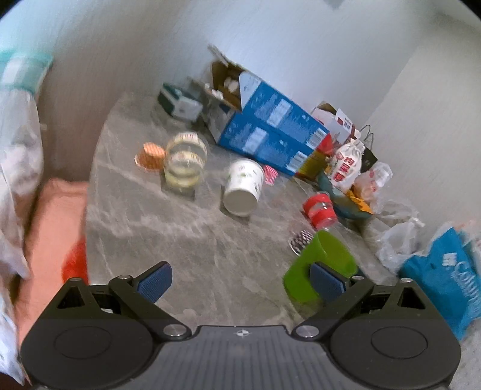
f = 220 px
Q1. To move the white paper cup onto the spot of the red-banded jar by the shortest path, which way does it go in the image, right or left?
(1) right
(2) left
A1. (1) right

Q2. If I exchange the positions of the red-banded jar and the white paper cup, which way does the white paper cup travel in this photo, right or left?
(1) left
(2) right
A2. (2) right

